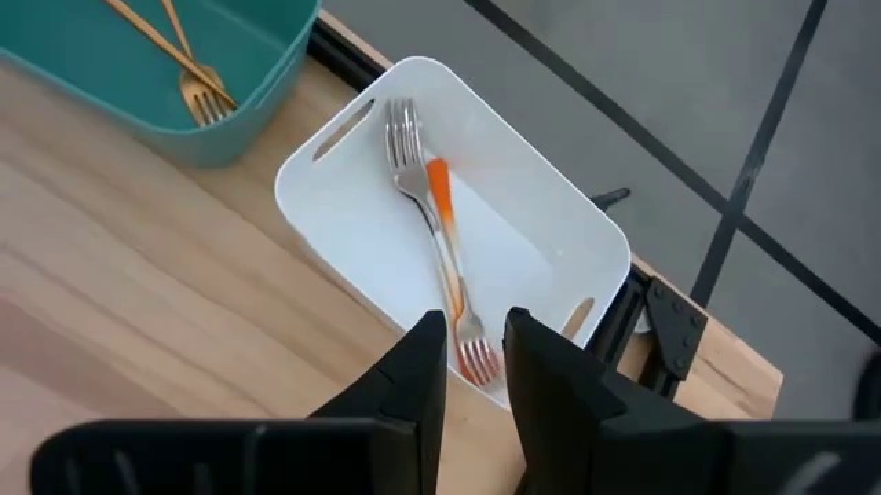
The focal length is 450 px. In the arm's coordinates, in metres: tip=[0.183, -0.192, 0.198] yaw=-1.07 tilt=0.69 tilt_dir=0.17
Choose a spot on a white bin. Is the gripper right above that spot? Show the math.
White bin: at (578, 226)
Going straight down, the gripper lands at: (373, 360)
Gap right in the picture ≈ 0.129 m
Gap up in the picture ≈ 0.089 m
Picture right, in the arm's axes = (cos(yaw), sin(yaw)) = (cos(-1.07), sin(-1.07)) = (0.480, -0.877)
Picture up, in the arm's axes = (-sin(yaw), cos(yaw)) = (0.877, 0.480)
Move = gap right × picture right + gap up × picture up = 0.129 × (0.480, -0.877) + 0.089 × (0.877, 0.480) = (0.140, -0.070) m
Target = tip + move = (0.183, -0.192) + (0.140, -0.070) = (0.323, -0.262) m
Length of the move = √(0.140² + (-0.070)²) = 0.157 m
Lined up (within 0.02 m)? 0.157 ≥ 0.02, so no
